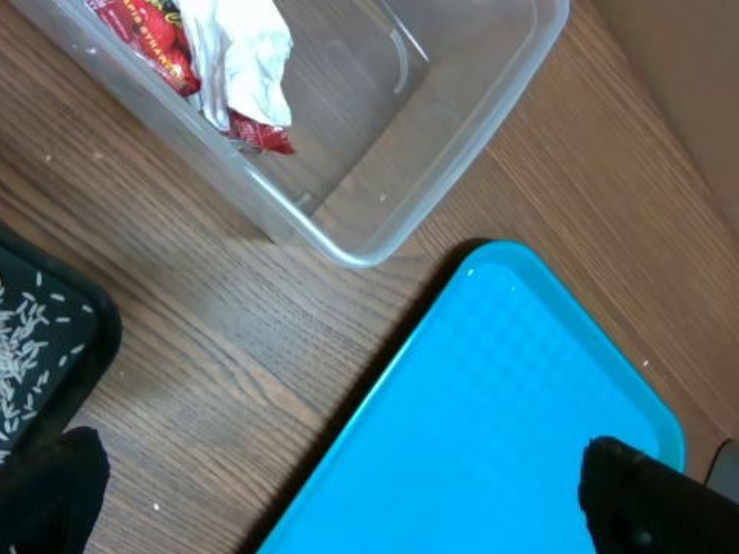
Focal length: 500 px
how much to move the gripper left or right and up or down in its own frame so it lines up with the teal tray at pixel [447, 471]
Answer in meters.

To line the gripper up with the teal tray at pixel [447, 471] in its own frame, it should move 0.07 m to the right and 0.20 m down.

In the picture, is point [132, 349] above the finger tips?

Yes.

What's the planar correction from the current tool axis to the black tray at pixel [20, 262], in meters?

Shift 0.15 m to the left and 0.02 m down.

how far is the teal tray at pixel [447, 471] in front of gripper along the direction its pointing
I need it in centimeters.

About 18 cm along the axis.

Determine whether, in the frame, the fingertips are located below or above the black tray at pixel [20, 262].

In the frame, the fingertips are below the black tray at pixel [20, 262].

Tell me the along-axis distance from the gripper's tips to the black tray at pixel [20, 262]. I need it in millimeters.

136 mm in the pointing direction.

